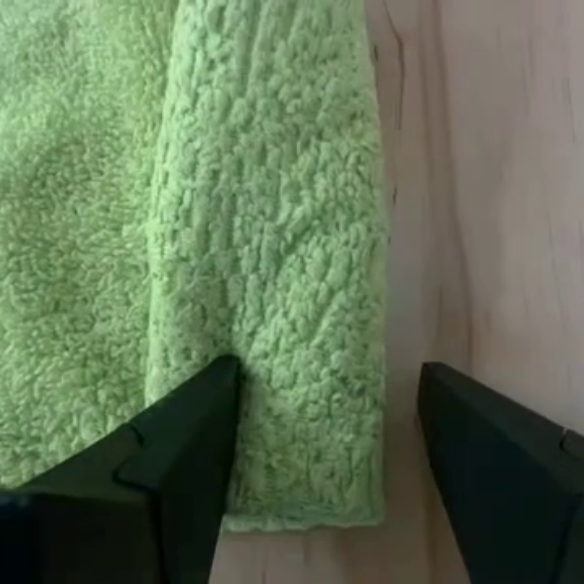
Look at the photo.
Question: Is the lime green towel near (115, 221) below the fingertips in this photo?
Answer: No

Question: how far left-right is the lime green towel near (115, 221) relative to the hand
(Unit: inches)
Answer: Left 1.9 inches

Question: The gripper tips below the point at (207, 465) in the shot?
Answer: No

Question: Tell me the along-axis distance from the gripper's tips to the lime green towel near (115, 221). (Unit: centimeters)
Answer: About 1.7 centimeters

